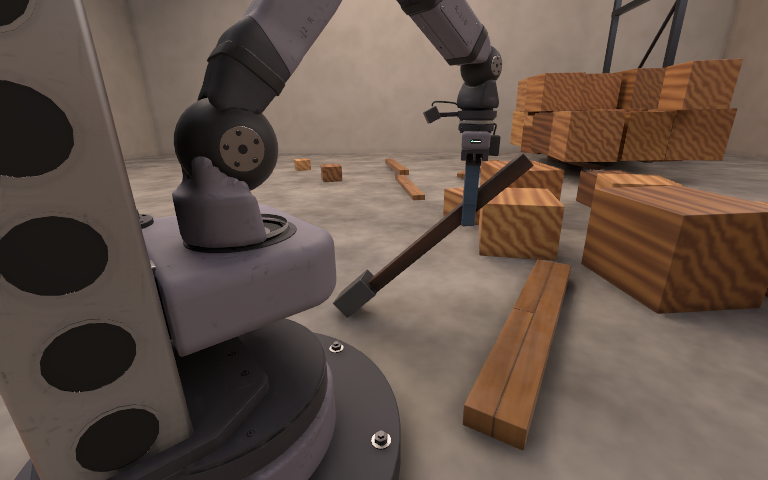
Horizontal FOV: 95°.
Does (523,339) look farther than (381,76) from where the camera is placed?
No

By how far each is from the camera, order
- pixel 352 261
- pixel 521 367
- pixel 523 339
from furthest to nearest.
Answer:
1. pixel 352 261
2. pixel 523 339
3. pixel 521 367

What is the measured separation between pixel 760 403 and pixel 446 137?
4155 millimetres

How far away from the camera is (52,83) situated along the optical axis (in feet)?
0.750

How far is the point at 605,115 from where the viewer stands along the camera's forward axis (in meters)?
2.146

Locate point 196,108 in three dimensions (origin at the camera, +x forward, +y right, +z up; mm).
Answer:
(363, -192, 135)

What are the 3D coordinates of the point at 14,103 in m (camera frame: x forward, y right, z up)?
(0.220, -0.230, 0.085)

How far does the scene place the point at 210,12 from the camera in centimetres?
422.2

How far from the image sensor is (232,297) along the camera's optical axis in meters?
0.345

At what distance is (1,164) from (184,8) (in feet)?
17.386

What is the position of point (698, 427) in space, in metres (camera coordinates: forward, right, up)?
(0.533, 0.472, -0.282)

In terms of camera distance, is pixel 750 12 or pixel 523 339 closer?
pixel 523 339

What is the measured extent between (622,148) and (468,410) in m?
2.365

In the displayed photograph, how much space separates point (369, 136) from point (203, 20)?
2.396 meters

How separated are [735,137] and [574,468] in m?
4.883

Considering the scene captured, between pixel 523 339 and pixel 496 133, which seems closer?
pixel 523 339

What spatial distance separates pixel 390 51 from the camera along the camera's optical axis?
13.682 feet

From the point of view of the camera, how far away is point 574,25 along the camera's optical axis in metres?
3.906

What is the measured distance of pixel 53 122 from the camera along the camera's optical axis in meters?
0.233

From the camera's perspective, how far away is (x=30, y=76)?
222 mm

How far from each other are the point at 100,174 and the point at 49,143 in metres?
0.032

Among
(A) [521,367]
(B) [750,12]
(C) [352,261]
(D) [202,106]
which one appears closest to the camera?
(D) [202,106]

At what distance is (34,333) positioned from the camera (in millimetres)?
254
